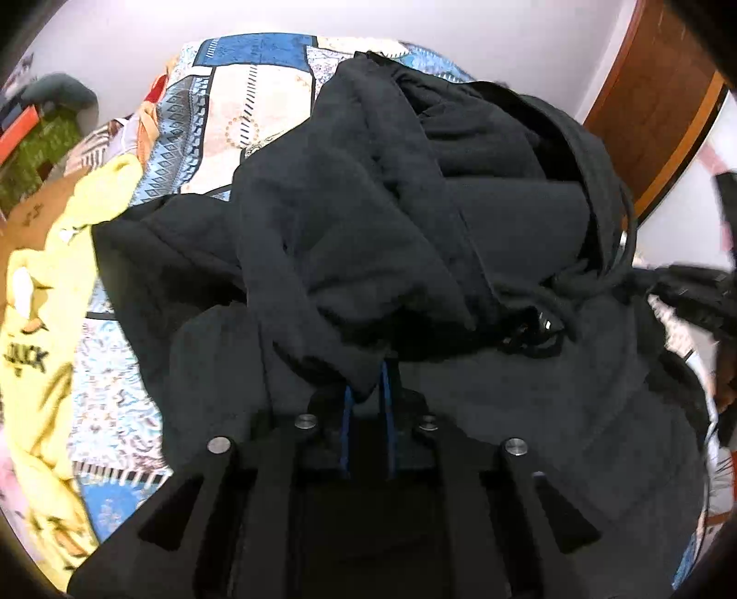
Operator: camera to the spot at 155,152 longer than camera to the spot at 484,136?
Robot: Yes.
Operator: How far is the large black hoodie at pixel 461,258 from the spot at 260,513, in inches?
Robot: 4.0in.
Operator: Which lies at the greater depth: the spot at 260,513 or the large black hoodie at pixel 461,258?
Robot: The large black hoodie at pixel 461,258.
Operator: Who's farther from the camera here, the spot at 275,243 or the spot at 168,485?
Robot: The spot at 275,243.
